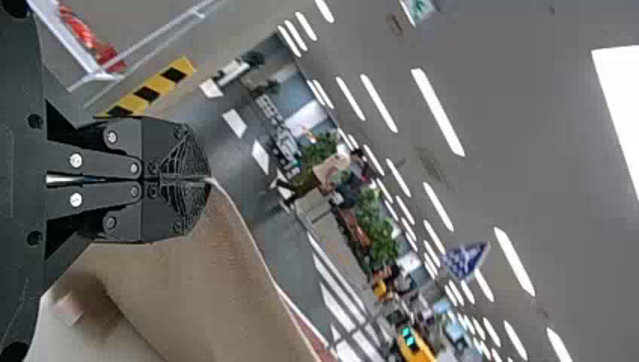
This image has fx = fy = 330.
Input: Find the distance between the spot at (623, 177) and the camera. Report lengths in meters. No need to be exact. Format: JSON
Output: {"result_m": 2.2}
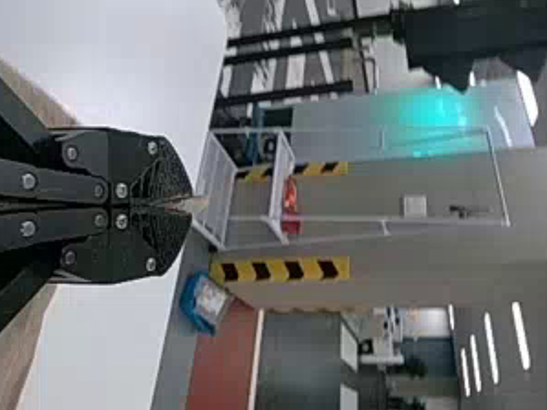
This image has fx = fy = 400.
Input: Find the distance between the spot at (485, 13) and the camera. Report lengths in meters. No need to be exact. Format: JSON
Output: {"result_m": 1.7}
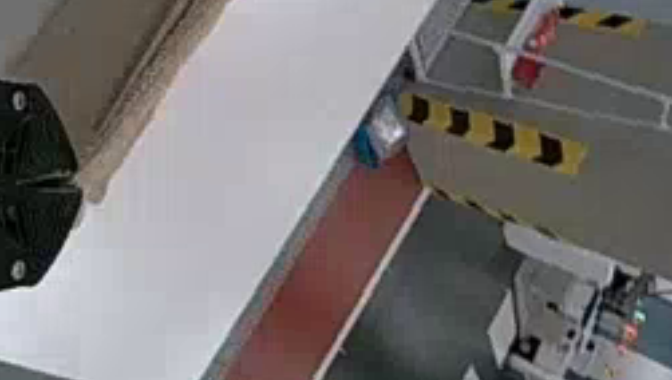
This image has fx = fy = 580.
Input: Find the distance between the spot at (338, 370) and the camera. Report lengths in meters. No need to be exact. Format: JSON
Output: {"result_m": 3.4}
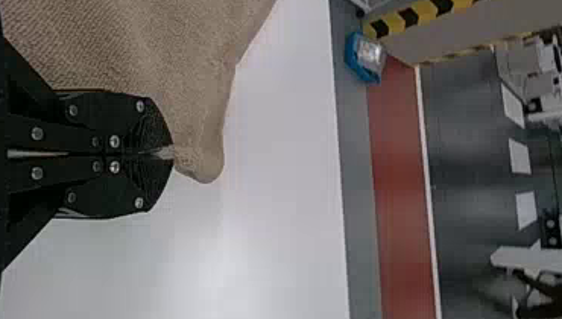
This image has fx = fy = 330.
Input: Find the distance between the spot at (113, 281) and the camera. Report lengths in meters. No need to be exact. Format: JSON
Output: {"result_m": 0.2}
